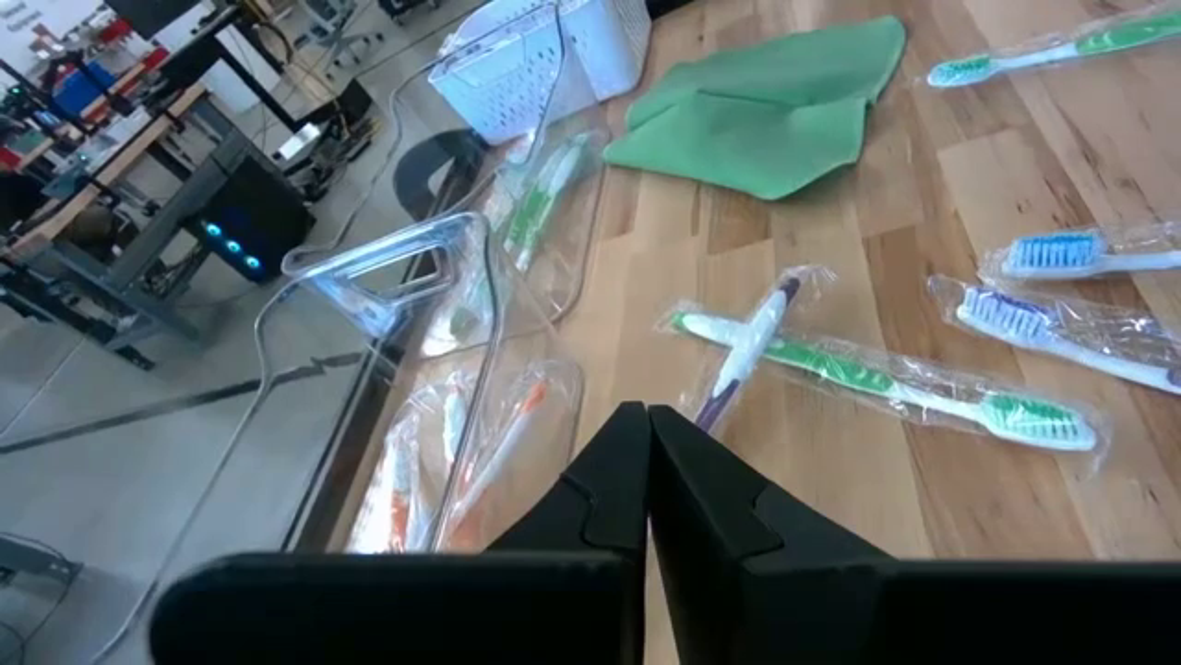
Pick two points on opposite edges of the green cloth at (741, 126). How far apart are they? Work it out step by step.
Physical span ~ 18.8 cm
Endpoints: (608, 158), (879, 94)
Span in pixels = sqrt((879 - 608)**2 + (158 - 94)**2) = 278 px
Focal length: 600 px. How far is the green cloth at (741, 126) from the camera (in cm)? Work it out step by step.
Distance = focal length * physical span / span in pixels = 600 * 18.8 / 278 = 40.6 cm
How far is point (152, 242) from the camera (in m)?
2.774
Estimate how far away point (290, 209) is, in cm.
324.2
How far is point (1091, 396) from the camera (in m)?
0.205
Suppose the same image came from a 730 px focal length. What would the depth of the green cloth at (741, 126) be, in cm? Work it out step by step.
Distance = focal length * physical span / span in pixels = 730 * 18.8 / 278 = 49.4 cm
